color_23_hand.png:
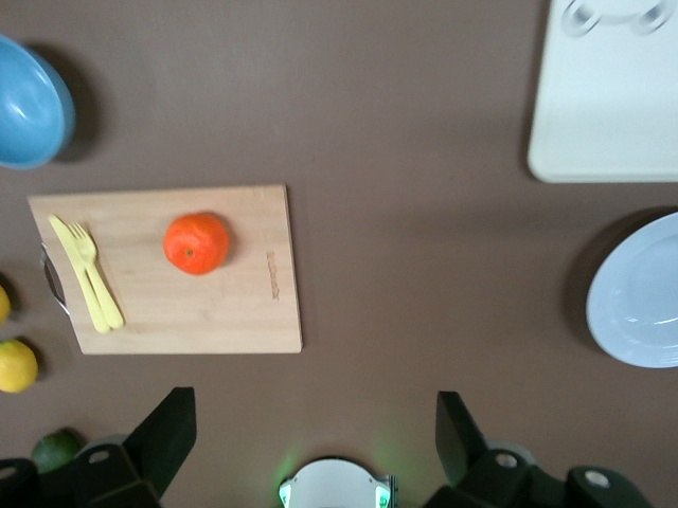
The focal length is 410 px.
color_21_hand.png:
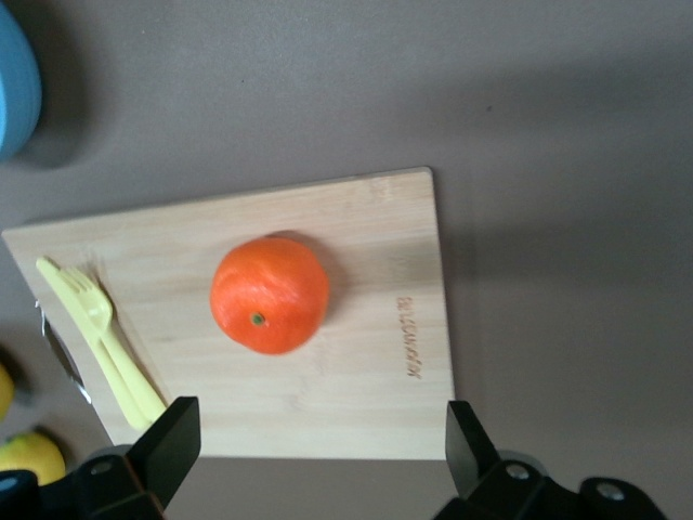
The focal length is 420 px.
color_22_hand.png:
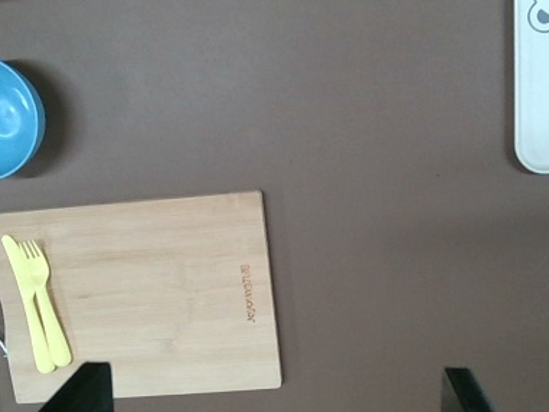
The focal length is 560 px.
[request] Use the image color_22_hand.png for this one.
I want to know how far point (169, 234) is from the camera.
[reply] 0.655 meters.
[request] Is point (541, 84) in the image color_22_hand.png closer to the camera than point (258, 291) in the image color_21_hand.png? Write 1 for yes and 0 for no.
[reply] 0
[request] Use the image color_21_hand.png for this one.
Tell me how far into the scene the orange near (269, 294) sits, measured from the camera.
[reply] 0.240 meters.
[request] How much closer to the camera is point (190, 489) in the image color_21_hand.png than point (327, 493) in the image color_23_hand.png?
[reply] 0.193 meters.
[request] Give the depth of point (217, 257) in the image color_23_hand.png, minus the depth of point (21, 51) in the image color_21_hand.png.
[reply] 0.237 meters.
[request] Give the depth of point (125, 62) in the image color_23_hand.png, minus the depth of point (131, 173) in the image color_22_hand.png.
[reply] -0.196 meters.
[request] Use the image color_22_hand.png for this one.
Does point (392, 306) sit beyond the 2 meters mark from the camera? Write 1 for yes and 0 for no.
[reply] 0
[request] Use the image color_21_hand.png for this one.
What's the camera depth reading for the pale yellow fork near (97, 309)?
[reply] 0.332 meters.
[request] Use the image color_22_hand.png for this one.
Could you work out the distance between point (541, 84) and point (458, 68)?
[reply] 0.092 meters.
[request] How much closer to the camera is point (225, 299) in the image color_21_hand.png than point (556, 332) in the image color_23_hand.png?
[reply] 0.322 meters.
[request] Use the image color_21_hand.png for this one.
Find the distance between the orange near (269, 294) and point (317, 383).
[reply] 0.125 meters.
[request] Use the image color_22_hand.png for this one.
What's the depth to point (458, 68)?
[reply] 0.601 meters.
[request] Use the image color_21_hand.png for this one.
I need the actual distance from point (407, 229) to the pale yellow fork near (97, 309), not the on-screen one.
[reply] 0.253 meters.
